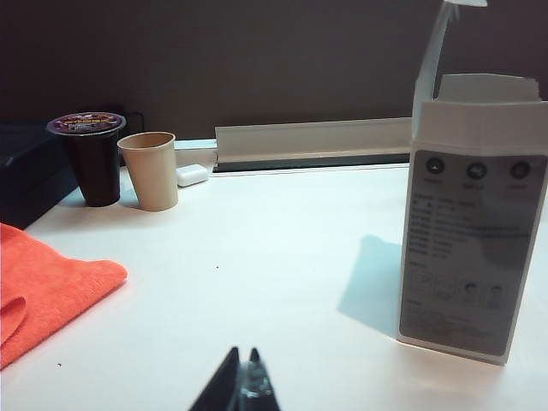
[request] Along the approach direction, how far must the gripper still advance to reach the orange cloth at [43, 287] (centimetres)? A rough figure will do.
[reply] About 22 cm, forward only.
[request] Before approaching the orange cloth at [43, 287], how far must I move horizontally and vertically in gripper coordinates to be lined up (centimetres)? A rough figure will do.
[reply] It's 22 cm to the left and 17 cm down.
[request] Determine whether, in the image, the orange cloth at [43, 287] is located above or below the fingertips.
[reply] The orange cloth at [43, 287] appears above the fingertips in the image.
